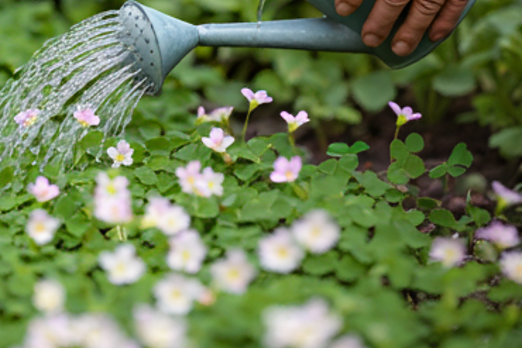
The scene depth at the watering can spout is 84.0 cm.
From one end to the other, the watering can spout is roughly 16.3 cm.
